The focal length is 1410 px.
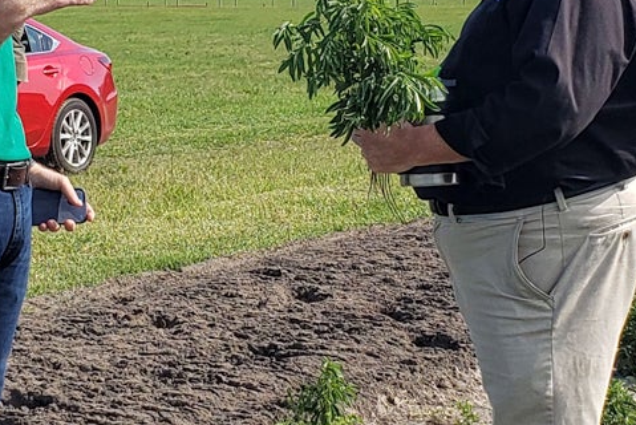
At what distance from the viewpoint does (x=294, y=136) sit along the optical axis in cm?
1693

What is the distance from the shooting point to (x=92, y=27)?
6031 centimetres

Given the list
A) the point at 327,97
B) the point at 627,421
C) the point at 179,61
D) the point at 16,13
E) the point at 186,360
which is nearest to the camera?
the point at 16,13

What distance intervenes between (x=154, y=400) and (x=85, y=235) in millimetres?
3990

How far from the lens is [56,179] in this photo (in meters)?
4.06

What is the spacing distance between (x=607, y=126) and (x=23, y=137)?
1514 mm

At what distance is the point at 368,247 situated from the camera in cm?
952

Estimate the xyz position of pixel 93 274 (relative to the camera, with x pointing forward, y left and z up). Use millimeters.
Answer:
(8550, 1368, -377)

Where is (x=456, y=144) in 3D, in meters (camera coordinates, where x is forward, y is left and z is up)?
(3.35, -0.33, 0.16)

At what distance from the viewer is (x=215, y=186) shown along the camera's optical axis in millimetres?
12305

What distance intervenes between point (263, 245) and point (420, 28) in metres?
6.12

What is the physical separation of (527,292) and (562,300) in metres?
0.09

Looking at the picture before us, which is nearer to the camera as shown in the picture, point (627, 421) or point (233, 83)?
point (627, 421)

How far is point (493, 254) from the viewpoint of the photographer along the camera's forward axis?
141 inches

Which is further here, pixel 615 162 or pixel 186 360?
pixel 186 360

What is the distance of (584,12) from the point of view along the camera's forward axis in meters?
3.22

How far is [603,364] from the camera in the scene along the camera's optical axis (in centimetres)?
364

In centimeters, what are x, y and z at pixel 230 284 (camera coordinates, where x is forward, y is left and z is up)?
(821, 51, -42)

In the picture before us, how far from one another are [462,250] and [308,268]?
5.08 meters

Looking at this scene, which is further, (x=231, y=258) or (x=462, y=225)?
(x=231, y=258)

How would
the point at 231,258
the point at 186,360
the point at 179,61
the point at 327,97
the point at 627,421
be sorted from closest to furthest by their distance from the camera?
the point at 627,421 → the point at 186,360 → the point at 231,258 → the point at 327,97 → the point at 179,61

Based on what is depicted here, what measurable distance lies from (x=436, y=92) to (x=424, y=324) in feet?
13.5

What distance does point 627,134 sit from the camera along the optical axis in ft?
11.4
